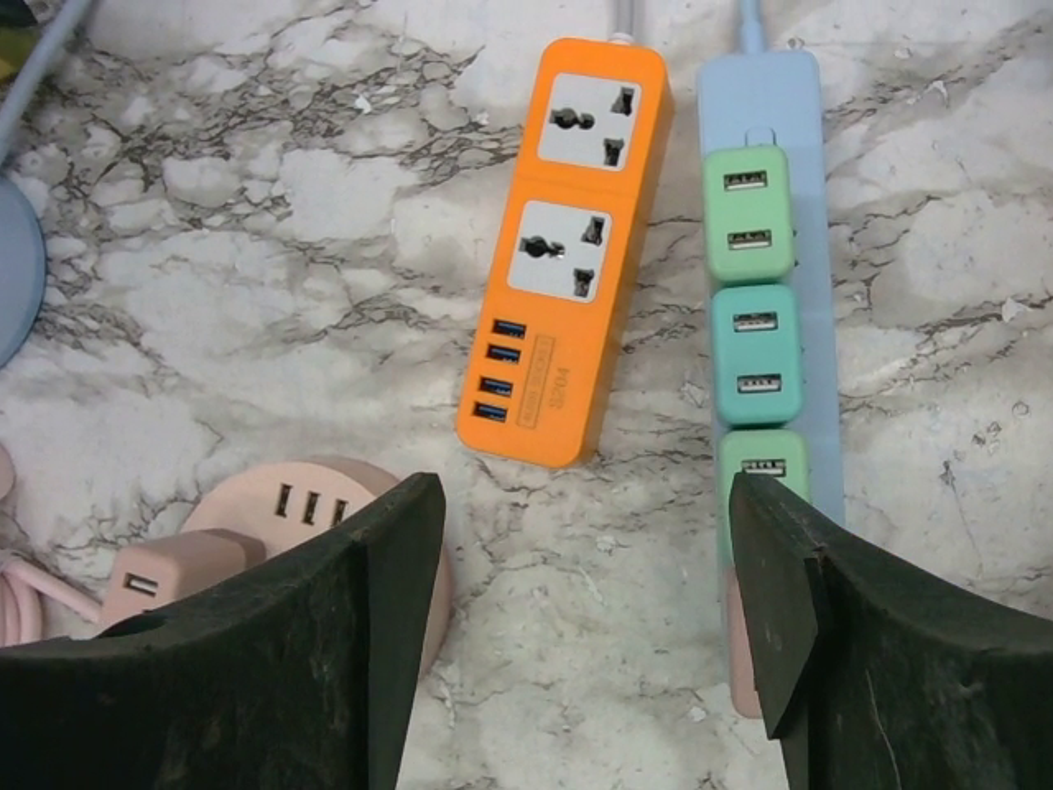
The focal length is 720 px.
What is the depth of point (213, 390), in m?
0.313
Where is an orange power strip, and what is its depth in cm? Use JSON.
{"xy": [570, 247], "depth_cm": 26.1}
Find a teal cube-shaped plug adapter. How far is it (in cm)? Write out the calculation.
Position in the image: (757, 374)
Edges: (753, 285), (760, 425)
Span in pixels = sqrt((760 - 753)^2 + (425 - 285)^2) = 140 px
True span ≈ 4.1 cm
Depth = focal length * true span / span in pixels = 720 * 4.1 / 140 = 21.1 cm
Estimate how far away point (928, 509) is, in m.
0.267
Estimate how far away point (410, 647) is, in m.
0.123
